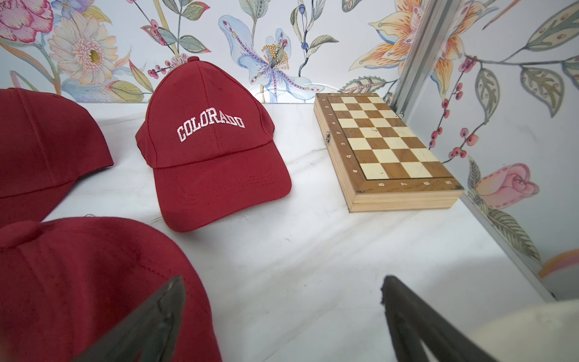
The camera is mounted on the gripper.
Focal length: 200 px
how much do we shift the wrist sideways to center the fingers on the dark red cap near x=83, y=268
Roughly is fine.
Left by 11 cm.
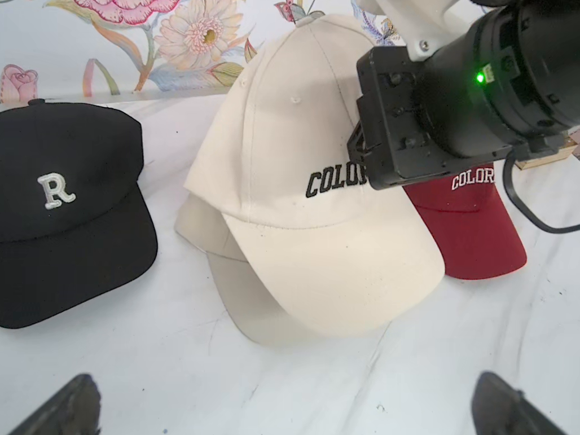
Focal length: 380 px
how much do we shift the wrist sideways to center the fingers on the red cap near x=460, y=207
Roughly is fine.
Right by 21 cm.
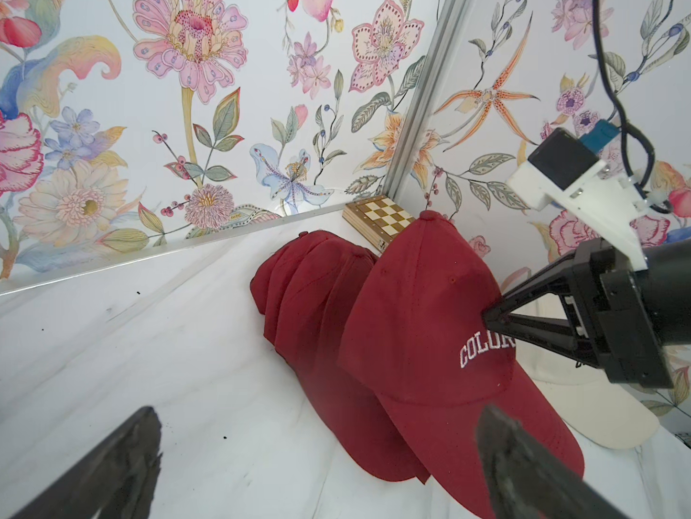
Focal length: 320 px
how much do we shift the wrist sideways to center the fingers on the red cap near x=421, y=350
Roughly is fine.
Right by 8 cm.
